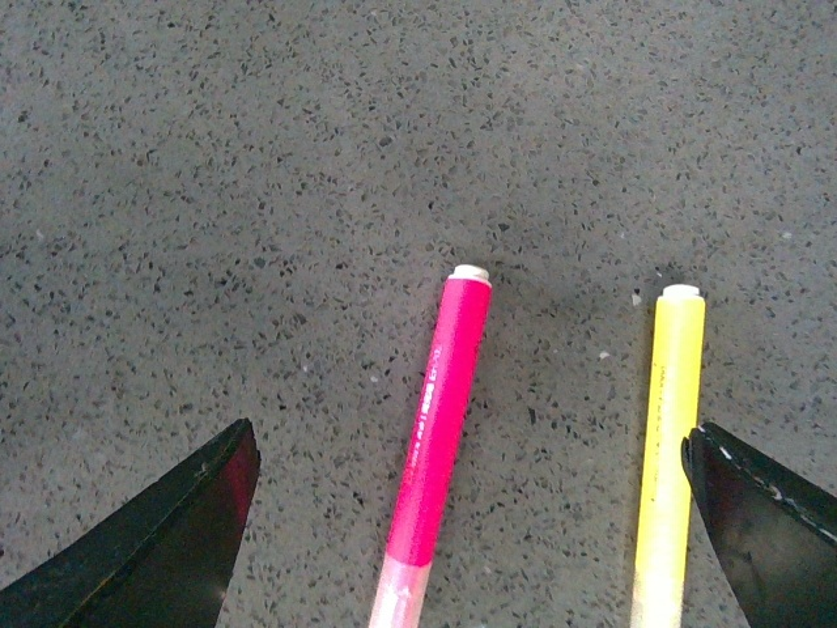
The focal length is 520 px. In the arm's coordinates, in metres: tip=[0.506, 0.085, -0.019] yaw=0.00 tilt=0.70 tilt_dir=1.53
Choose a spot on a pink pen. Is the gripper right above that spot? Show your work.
Pink pen: pixel (444, 424)
Spot straight below the gripper: (434, 427)
Error right in the image ≈ 0.003 m
Error up in the image ≈ 0.001 m
Image right, in the arm's axes = (cos(yaw), sin(yaw)) = (cos(0.00), sin(0.00)) = (1.000, 0.000)
Image up, in the arm's axes = (-sin(yaw), cos(yaw)) = (0.000, 1.000)
Move = error right × image right + error up × image up = 0.003 × (1.000, 0.000) + 0.001 × (0.000, 1.000) = (0.003, 0.001) m
Target = tip + move = (0.506, 0.085) + (0.003, 0.001) = (0.509, 0.086) m
Length of the move = √(0.003² + 0.001²) = 0.003 m
Lined up (within 0.02 m)? 0.003 < 0.02, so yes
